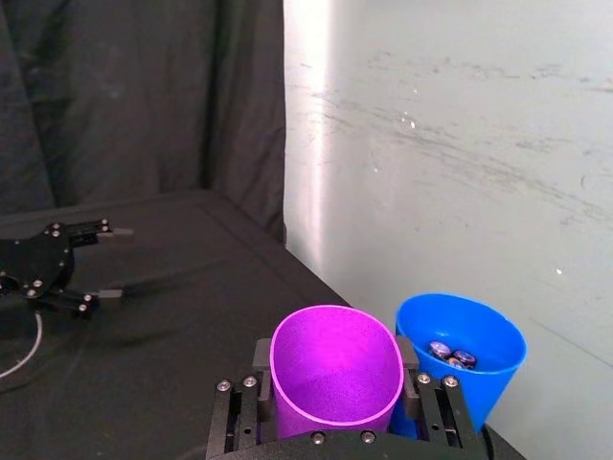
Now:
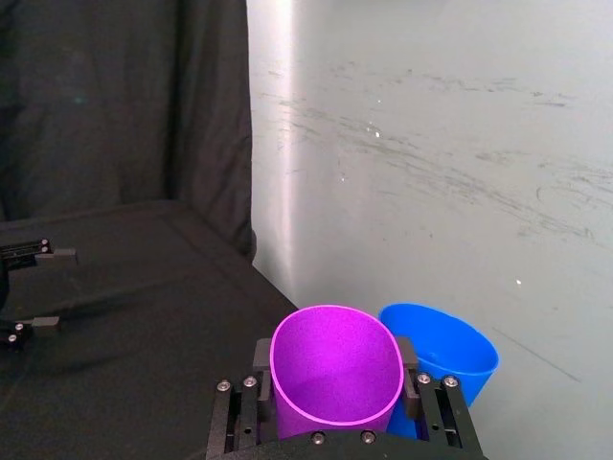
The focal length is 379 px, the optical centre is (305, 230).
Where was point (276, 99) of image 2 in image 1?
[308, 91]
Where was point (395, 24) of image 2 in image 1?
[433, 13]
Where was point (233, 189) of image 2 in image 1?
[266, 180]
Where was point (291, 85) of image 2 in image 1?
[324, 77]
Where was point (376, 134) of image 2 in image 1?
[412, 125]
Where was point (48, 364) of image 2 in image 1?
[105, 338]
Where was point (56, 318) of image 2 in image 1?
[120, 291]
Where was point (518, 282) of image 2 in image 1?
[559, 271]
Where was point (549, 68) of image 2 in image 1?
[598, 52]
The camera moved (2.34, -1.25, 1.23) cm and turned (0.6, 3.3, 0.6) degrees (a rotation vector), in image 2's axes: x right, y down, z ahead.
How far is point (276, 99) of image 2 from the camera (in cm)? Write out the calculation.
Same point in image 1: (308, 91)
Lens distortion: small
Without the rotation = (308, 91) rotated by (-0.6, -3.3, -0.6) degrees = (285, 95)
Shift in x = 285 − 276 = 9 px, too small to triangulate
Estimated depth ≈ 96.0 cm
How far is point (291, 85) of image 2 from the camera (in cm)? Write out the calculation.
Same point in image 1: (324, 77)
Lens distortion: small
Without the rotation = (324, 77) rotated by (-0.6, -3.3, -0.6) degrees = (301, 82)
Shift in x = 301 − 291 = 10 px
Pixels from centre = 301 − 305 = -4 px
Depth = (focal length × move right − pixels from centre × move ahead) / shift = (379 × 2.34 − (-4) × 1.23) / 10 = (886.86 − (-4.92)) / 10 = 891.78 / 10 = 89.2 cm
